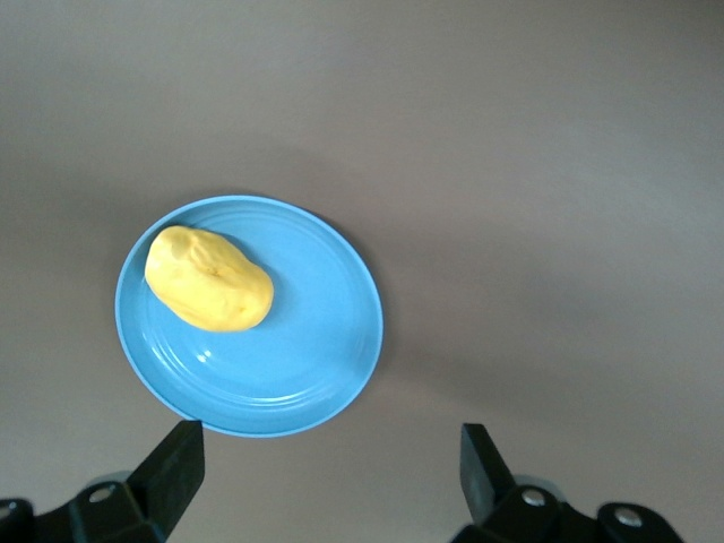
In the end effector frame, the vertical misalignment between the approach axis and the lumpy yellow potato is 4.5cm up.
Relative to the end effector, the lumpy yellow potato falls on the left.
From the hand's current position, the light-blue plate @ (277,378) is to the left.
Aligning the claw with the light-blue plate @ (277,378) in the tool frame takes 5.8cm left and 4.7cm down.
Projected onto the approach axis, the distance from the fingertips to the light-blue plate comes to 18.7cm.
